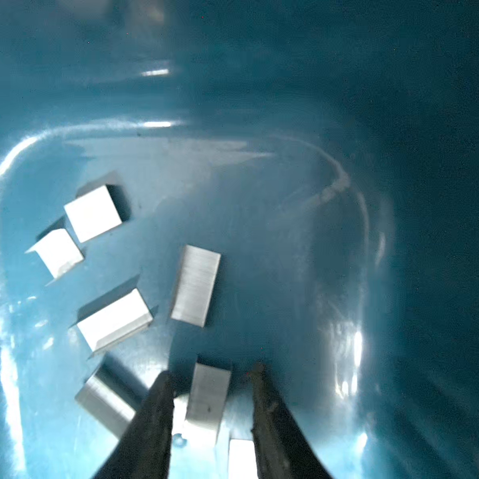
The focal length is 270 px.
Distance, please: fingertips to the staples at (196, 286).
I'd put it at 0.034 meters.
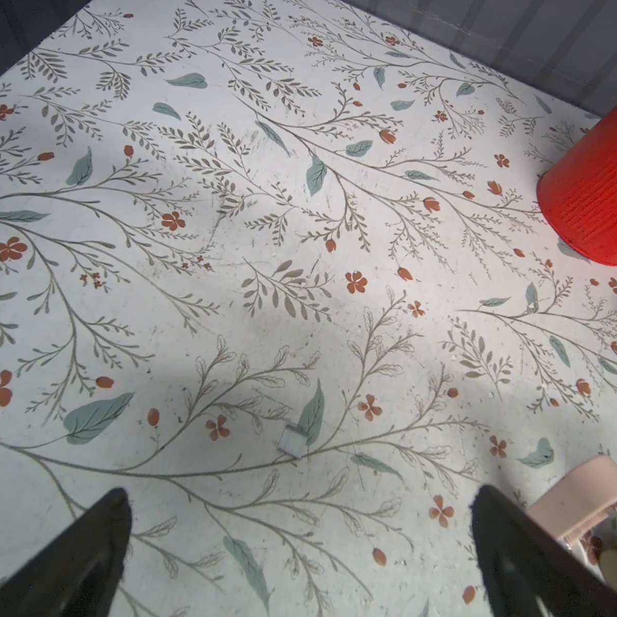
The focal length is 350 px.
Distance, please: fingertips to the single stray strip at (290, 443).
I'd put it at 0.095 meters.
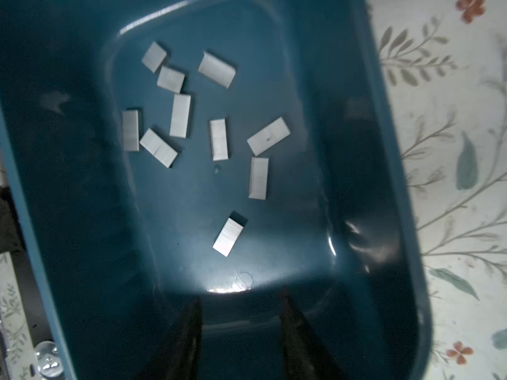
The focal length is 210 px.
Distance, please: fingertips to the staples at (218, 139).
I'd put it at 0.097 meters.
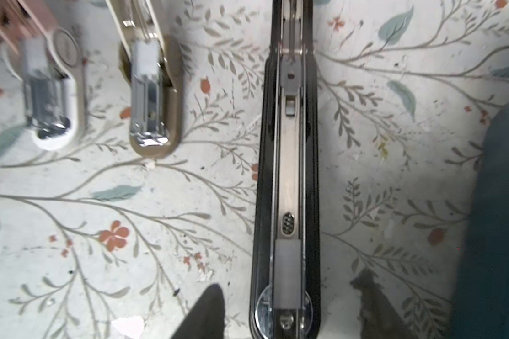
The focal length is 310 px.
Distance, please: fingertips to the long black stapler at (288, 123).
I'd put it at 0.080 meters.
